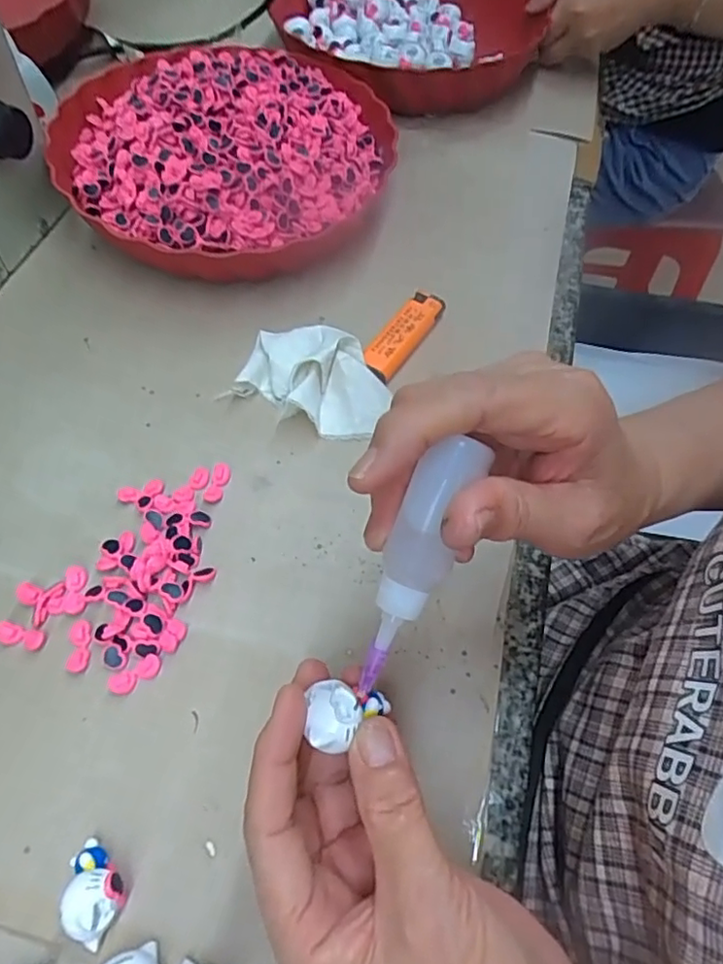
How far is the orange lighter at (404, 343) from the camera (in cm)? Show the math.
Opposite edges: (437, 297), (371, 371)
Actual size ~ 6.4 cm
Apparent size = sqrt((437 - 371)**2 + (371 - 297)**2) = 99 px
Focal length ~ 600 px
Distance from the camera = focal length * actual size / apparent size = 600 * 6.4 / 99 = 38.8 cm
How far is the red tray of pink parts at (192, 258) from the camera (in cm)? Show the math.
Opposite edges: (45, 161), (396, 161)
Actual size ~ 25.5 cm
Apparent size = 396 - 45 = 351 px
Distance from the camera = focal length * actual size / apparent size = 600 * 25.5 / 351 = 43.6 cm
